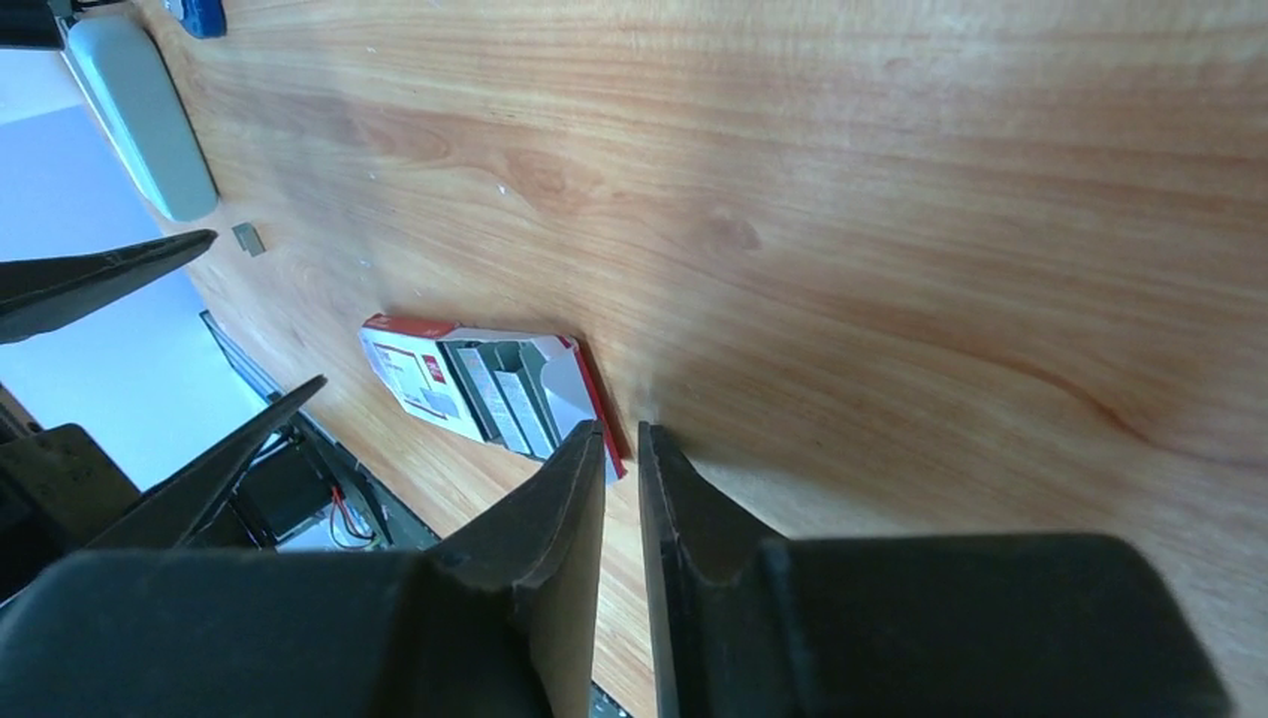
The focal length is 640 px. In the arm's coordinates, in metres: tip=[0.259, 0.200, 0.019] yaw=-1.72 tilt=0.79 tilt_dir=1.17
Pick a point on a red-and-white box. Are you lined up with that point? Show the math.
Red-and-white box: at (495, 385)
Where the gripper would land if it went straight down: (628, 413)
Offset right in the picture ~ -0.042 m
Offset up in the picture ~ -0.010 m (measured parallel to the ground, though from here the point appears above the landing spot)
Picture right, in the arm's axes = (cos(yaw), sin(yaw)) = (cos(-1.72), sin(-1.72)) = (-0.149, -0.989)
Picture up, in the arm's axes = (-sin(yaw), cos(yaw)) = (0.989, -0.149)
Move = offset right * picture right + offset up * picture up = -0.042 * (-0.149, -0.989) + (-0.010) * (0.989, -0.149) = (-0.004, 0.043) m
New position = tip + move = (0.259, 0.200) + (-0.004, 0.043) = (0.255, 0.243) m
Length of the move = sqrt((-0.004)**2 + 0.043**2) = 0.043 m
Lined up (within 0.02 m)? 0.043 >= 0.02, so no
